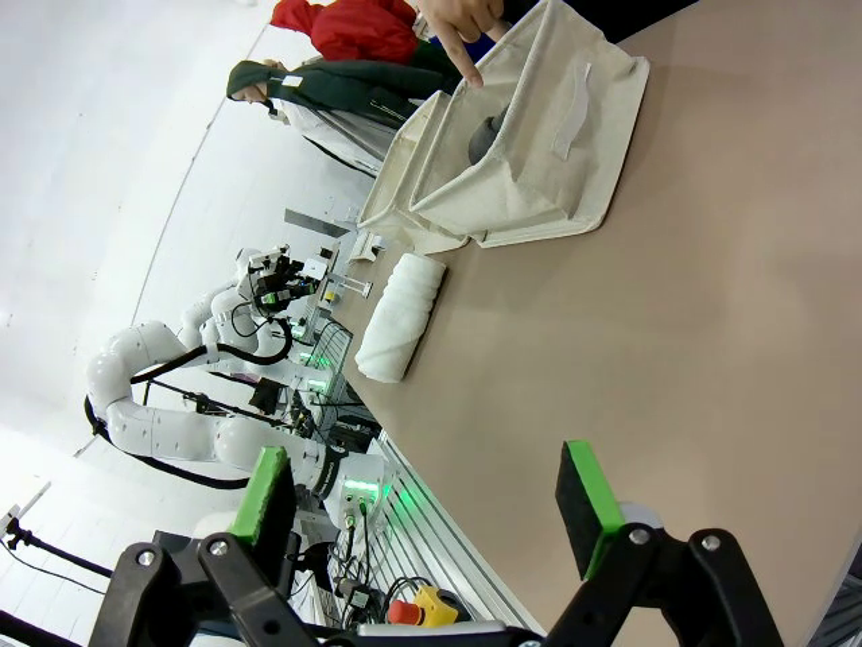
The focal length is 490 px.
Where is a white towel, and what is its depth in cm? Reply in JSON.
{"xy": [400, 320], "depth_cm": 74.7}
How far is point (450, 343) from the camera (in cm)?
66.6
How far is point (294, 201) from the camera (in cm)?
444.4
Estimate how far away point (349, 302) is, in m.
2.655
